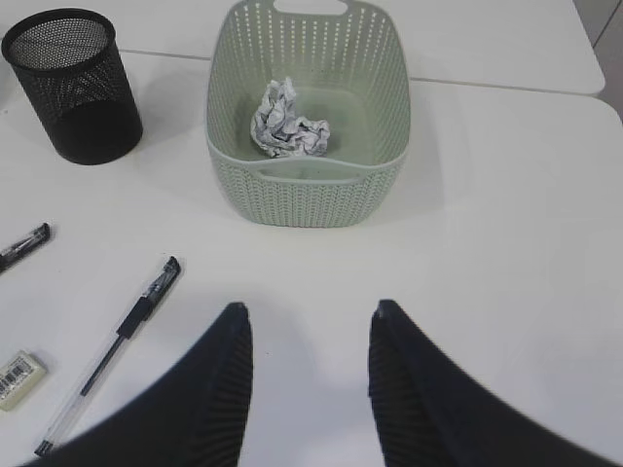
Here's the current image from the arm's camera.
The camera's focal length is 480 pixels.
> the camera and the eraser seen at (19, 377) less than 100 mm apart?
No.
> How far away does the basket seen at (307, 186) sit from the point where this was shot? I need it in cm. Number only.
33.2
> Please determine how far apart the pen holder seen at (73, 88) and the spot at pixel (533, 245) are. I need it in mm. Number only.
385
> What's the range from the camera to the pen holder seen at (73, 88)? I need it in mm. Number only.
365
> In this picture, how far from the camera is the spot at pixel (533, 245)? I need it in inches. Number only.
15.7
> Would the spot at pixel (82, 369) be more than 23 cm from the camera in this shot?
Yes.
